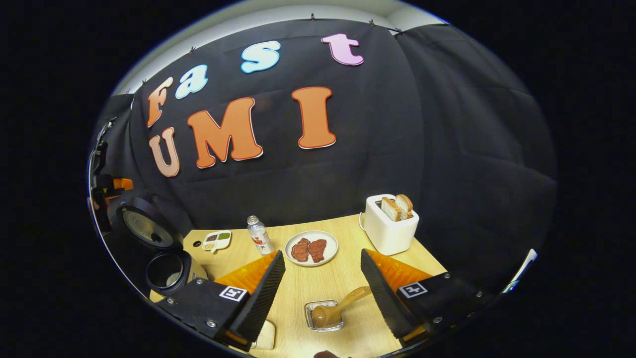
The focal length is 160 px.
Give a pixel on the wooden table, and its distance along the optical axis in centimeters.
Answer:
(322, 283), 37.3 centimeters

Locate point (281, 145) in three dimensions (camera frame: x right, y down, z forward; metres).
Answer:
(-0.144, -0.165, 0.613)

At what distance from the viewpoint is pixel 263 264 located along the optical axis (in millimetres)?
113

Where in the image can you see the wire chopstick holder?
(339,326)

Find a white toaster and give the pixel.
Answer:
(391,226)

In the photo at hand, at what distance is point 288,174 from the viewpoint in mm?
659

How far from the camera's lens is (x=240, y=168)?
63.0 cm

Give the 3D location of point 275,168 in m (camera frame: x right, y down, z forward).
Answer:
(-0.177, -0.063, 0.646)

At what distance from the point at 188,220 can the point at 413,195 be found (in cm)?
132.5

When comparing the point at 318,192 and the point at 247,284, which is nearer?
the point at 247,284

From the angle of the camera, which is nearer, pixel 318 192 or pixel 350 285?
pixel 350 285

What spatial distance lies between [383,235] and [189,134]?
91.7 centimetres

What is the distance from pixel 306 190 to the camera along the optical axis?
0.693 meters

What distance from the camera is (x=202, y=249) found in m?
0.523

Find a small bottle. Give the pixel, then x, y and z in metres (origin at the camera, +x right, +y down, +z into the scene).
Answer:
(259, 235), at (-0.190, 0.196, 0.463)

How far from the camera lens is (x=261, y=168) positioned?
639 mm

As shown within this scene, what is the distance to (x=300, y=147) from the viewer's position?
624mm

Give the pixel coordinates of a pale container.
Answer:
[263, 335]

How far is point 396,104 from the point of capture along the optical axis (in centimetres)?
59.0

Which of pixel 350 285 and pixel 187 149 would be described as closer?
pixel 350 285

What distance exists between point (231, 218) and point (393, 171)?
84.8 centimetres

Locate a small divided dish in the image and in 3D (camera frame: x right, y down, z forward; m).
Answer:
[217,240], at (-0.455, 0.301, 0.572)

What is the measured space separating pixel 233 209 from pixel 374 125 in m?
0.794
